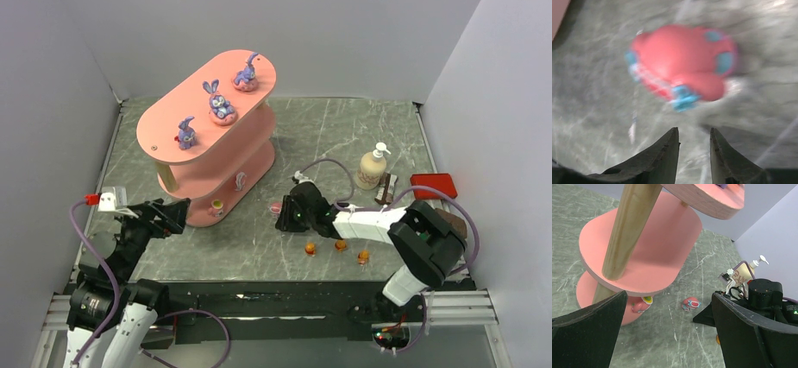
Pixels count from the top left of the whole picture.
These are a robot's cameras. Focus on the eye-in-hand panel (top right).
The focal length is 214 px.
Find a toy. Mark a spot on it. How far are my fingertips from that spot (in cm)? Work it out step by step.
Where the fingertips would meet: at (693, 133), depth: about 14.9 cm
Toy: at (681, 65), depth: about 9.8 cm
Ahead = object depth - fingertip depth = 9.8 - 14.9 = -5.1 cm
Right of the fingertips: about -0.4 cm
Down from the fingertips: about -3.8 cm
Distance = sqrt(ahead^2 + right^2 + down^2) = sqrt((-5.1)^2 + (-0.4)^2 + (-3.8)^2) = 6.4 cm
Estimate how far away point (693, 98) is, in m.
0.10
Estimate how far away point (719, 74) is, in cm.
11.3
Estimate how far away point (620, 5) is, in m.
0.17
